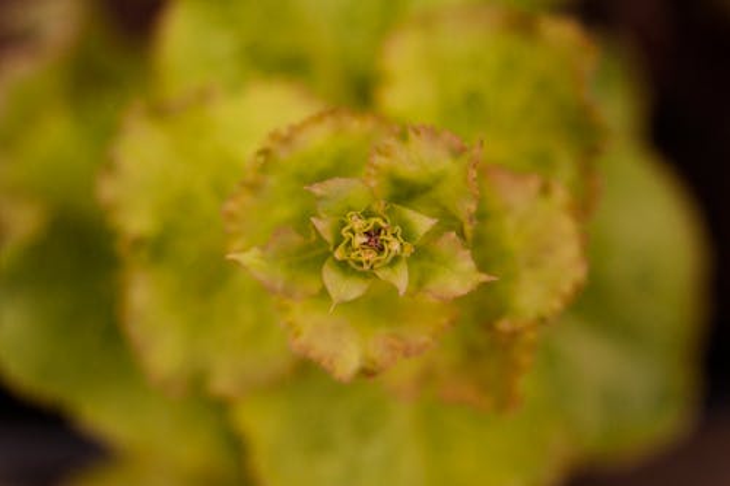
What does the rosette of leaves measure across? [centimeters] Answer in a sentence.
My estimate is 5.1 centimeters.

Not the length, the width: how wide is the flower center? [centimeters] Answer in a sentence.
I'd say 1.4 centimeters.

How far away from the viewer does the flower center sit? [centimeters] Tell me briefly.
Around 26.6 centimeters.

Between the pointed leaf tip near column 340, row 196 and the flower center near column 370, row 243, what's the distance? [centimeters] Tell me briefly.
Best guess: 1.1 centimeters.

